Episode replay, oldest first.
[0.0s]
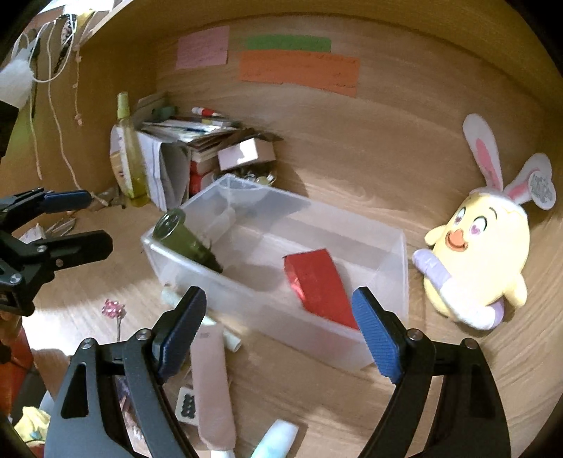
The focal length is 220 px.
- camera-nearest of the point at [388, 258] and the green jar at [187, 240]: the green jar at [187, 240]
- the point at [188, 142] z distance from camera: 27.0 centimetres
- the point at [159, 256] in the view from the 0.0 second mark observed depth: 19.3 centimetres
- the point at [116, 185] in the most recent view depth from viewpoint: 39.6 centimetres
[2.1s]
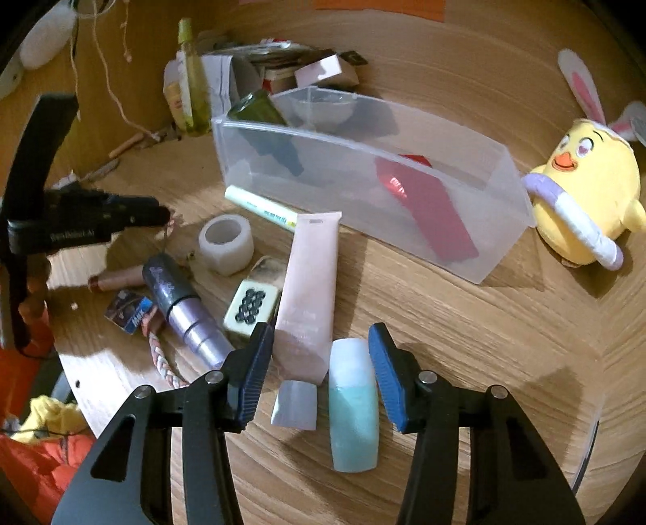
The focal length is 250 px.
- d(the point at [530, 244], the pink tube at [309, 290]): 25.3 centimetres
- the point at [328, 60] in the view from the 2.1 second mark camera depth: 25.3 centimetres
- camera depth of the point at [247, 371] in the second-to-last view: 17.4 centimetres
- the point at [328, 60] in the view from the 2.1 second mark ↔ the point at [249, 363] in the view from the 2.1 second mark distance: 36.3 centimetres
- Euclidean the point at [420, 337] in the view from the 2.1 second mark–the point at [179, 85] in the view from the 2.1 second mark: 46.7 centimetres
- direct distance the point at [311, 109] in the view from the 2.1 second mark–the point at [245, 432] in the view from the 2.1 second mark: 34.4 centimetres
